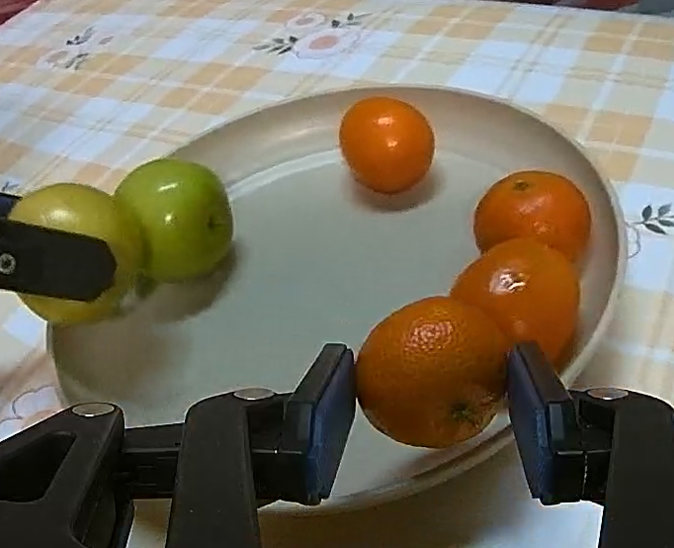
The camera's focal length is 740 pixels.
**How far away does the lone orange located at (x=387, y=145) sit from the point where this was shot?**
27.1 cm

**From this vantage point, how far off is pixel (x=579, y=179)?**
24.3 cm

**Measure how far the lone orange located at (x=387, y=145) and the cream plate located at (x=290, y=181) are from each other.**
5.2 cm

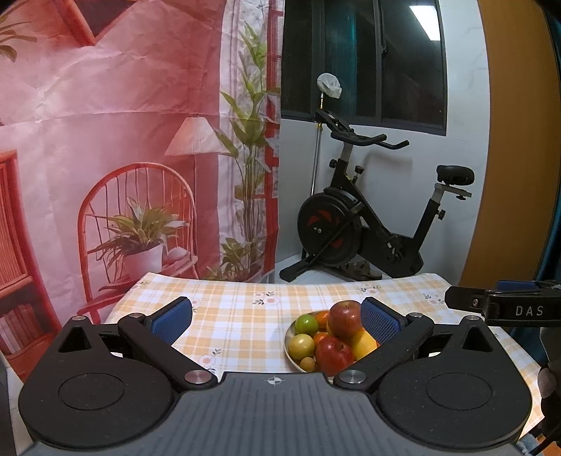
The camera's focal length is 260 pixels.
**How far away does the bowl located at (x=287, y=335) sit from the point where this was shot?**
45.6 cm

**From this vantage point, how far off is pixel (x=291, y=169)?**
170.4 cm

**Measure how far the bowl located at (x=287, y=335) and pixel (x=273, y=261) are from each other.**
86.9 cm

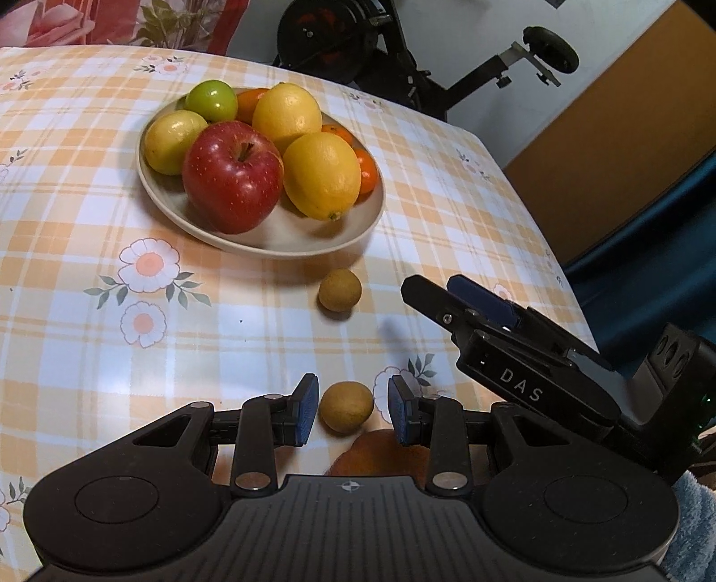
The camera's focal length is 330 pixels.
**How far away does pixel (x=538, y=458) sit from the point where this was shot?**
6.1 cm

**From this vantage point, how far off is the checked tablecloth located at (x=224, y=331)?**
17.5 cm

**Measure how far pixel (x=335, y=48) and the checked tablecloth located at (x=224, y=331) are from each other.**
128.3 cm

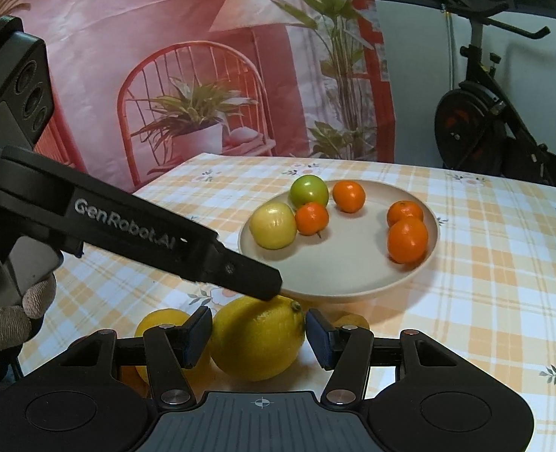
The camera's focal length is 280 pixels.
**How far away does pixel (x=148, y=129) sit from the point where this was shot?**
64.5 cm

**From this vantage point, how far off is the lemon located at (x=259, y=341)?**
12.4 cm

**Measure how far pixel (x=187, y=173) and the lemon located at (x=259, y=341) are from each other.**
51.6 cm

